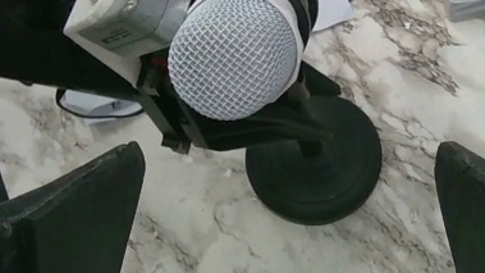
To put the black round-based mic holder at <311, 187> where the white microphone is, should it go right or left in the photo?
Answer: left
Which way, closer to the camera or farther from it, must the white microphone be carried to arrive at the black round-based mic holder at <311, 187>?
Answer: farther
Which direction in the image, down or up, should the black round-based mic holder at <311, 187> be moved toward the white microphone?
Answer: up
